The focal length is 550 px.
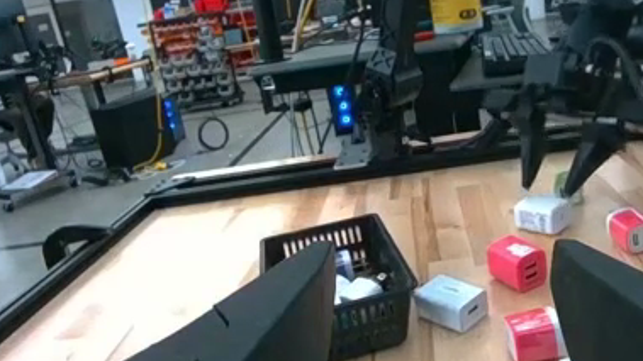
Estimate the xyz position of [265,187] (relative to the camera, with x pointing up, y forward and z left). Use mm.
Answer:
(-9, 820, 78)

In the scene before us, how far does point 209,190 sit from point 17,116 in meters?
3.536

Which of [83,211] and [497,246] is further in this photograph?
[83,211]

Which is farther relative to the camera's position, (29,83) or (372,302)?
(29,83)

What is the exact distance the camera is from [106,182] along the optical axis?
12.550 ft

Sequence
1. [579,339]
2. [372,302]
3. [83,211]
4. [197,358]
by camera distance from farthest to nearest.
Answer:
[83,211] > [372,302] > [579,339] > [197,358]

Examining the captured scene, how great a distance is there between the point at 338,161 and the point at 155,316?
362 mm

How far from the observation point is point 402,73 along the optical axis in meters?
0.735

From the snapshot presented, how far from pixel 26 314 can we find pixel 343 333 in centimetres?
36.2

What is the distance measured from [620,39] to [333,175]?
0.426 metres

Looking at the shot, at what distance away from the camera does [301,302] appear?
8.1 cm

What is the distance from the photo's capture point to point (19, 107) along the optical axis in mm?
3828

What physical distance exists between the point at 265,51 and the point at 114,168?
9.891 ft

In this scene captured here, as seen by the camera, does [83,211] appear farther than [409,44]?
Yes

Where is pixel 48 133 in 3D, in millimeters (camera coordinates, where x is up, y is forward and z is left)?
(325, 3968, 1821)

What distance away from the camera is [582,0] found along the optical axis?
1.615 ft

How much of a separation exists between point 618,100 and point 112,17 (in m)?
4.816

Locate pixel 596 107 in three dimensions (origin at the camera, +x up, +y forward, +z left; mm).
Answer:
(71, 506, -270)

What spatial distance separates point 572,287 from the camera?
3.60 inches

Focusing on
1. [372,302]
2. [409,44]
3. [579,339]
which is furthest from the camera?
[409,44]

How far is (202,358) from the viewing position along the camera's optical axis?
0.064 m

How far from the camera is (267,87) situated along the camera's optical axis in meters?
1.116

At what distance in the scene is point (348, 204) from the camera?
70.4cm
